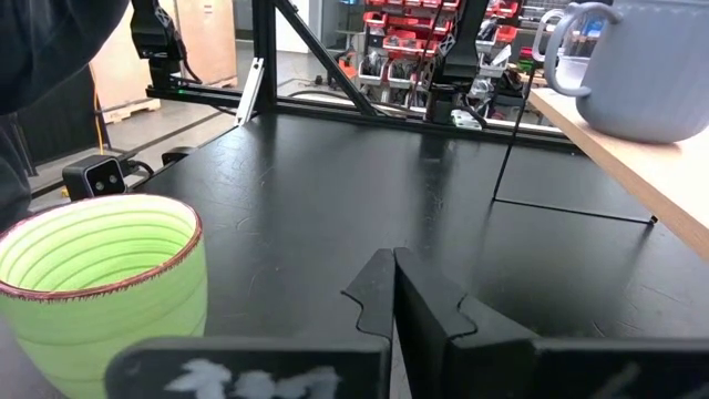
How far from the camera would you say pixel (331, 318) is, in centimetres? 6.4
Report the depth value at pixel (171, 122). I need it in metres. 3.355
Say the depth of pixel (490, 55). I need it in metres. 2.057
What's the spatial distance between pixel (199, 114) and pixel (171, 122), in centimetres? 32.4
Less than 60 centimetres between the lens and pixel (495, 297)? yes
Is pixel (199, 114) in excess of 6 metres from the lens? no
